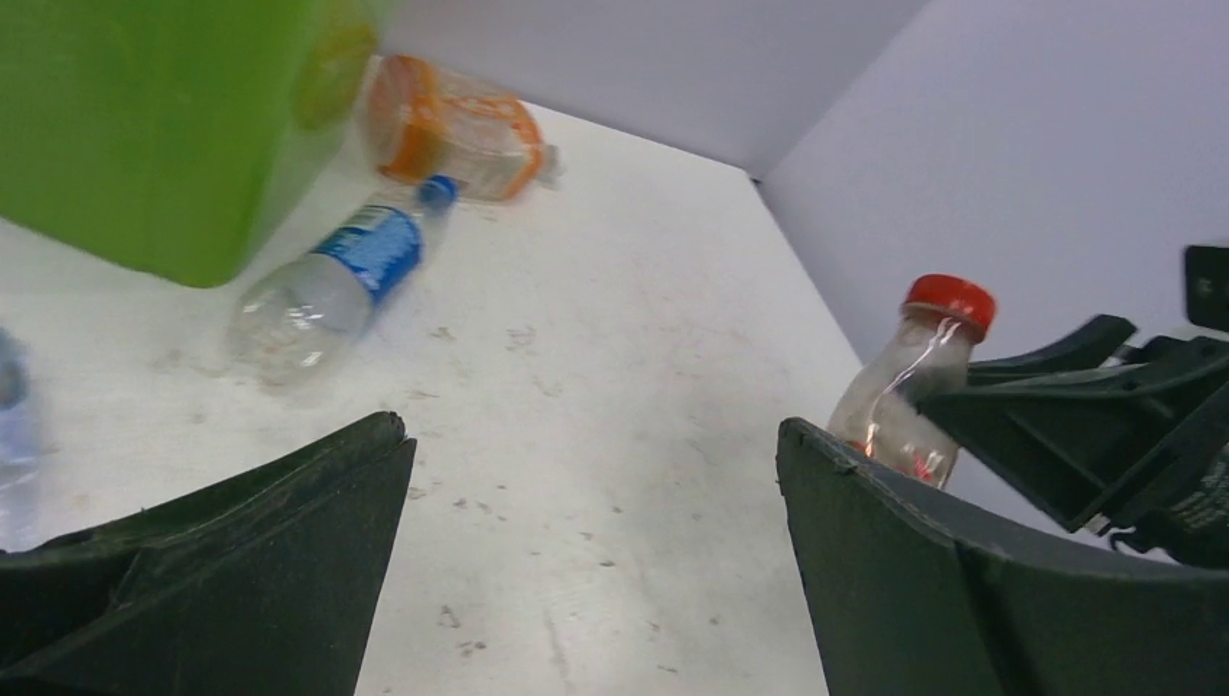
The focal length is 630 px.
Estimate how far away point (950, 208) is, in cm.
80.5
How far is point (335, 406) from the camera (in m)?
0.399
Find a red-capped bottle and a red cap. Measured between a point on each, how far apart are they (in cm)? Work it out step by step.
Red-capped bottle: pixel (919, 369), depth ~ 29.4 cm
Red cap: pixel (945, 293), depth ~ 29.6 cm
Difference across the image ~ 3.8 cm
Depth difference = 29.6 - 29.4 = 0.2 cm
Total distance = sqrt(difference across the image**2 + depth difference**2) = sqrt(3.8**2 + 0.2**2) = 3.8 cm
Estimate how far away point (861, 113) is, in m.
0.902
